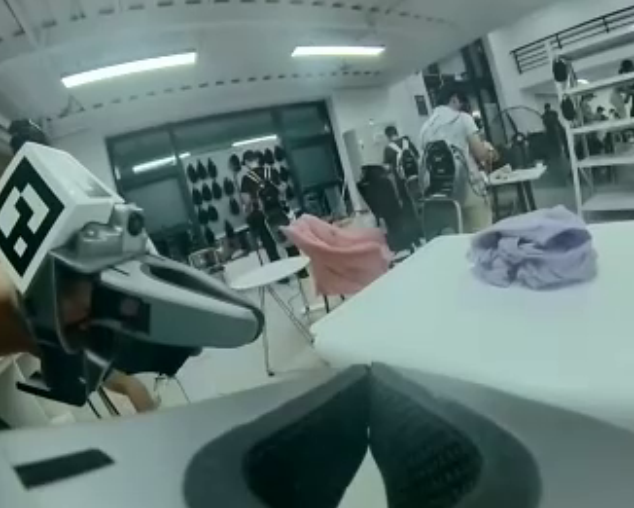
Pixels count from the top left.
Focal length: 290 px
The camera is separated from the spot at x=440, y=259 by 0.73 meters.
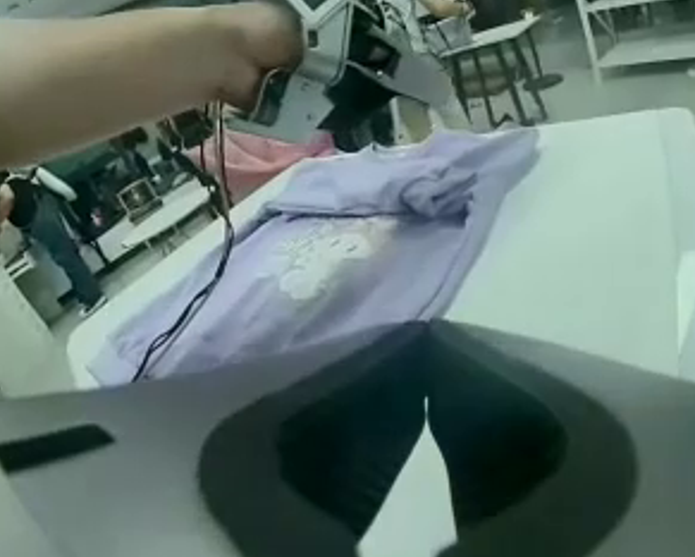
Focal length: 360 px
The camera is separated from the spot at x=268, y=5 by 0.20 meters.
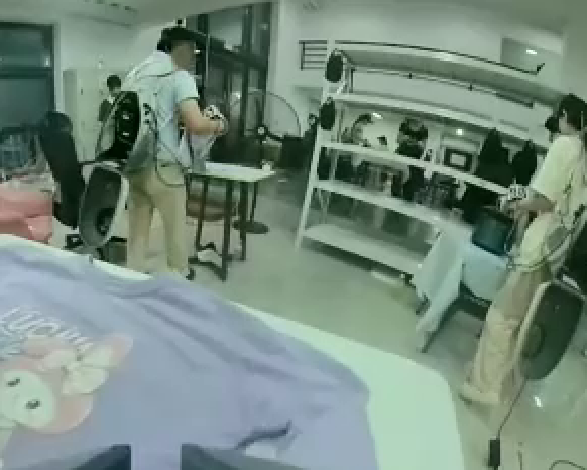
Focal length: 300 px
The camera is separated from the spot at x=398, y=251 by 3.19 meters.
